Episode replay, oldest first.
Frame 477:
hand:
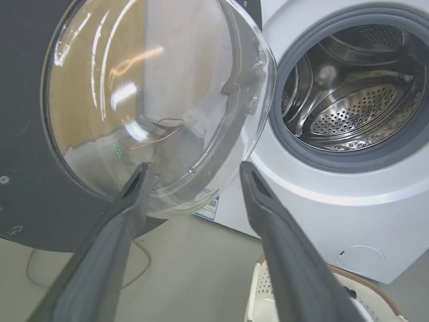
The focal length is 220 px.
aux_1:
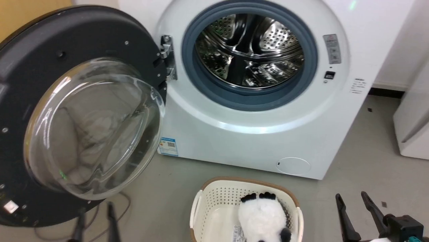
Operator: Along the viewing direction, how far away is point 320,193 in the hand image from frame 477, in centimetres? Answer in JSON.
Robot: {"answer_cm": 56.5}
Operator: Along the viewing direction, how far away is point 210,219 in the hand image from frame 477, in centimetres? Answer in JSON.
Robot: {"answer_cm": 71.2}
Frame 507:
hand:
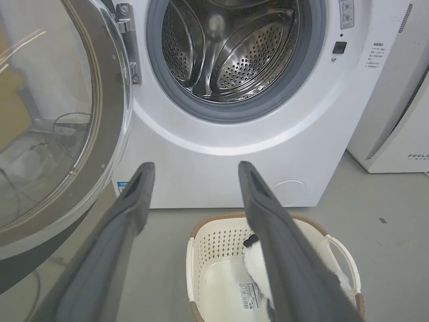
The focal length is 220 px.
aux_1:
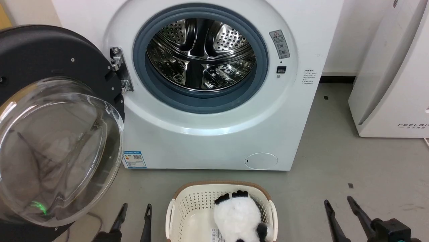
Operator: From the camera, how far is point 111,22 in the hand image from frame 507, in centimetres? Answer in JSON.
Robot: {"answer_cm": 30.9}
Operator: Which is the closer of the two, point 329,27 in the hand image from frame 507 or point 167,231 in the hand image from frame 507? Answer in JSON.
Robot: {"answer": "point 329,27 in the hand image from frame 507"}
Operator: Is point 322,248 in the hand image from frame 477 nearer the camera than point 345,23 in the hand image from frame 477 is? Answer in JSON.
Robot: {"answer": false}
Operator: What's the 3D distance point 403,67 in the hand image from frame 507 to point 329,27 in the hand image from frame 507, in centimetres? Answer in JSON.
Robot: {"answer_cm": 47.6}
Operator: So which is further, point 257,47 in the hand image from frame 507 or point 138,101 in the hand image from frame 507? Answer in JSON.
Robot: {"answer": "point 257,47 in the hand image from frame 507"}
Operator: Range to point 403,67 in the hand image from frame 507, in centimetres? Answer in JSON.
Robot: {"answer_cm": 68.8}
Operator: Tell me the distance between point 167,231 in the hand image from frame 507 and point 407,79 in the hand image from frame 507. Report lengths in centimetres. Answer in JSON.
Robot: {"answer_cm": 86.8}
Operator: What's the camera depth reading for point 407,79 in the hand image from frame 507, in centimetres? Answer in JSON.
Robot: {"answer_cm": 67.9}
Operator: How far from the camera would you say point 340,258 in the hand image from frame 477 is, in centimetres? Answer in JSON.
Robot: {"answer_cm": 63.1}
